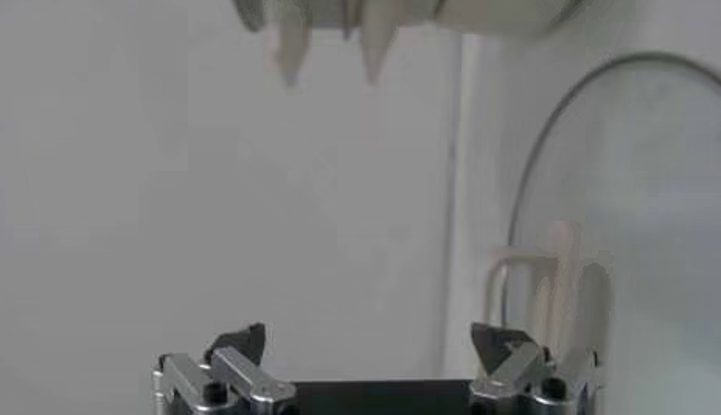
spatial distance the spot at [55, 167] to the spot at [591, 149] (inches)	24.0
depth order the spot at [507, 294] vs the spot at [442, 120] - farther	spot at [442, 120]
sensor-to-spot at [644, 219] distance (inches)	10.2
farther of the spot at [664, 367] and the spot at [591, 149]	spot at [591, 149]
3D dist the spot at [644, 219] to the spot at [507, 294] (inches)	7.0
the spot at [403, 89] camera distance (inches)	25.4
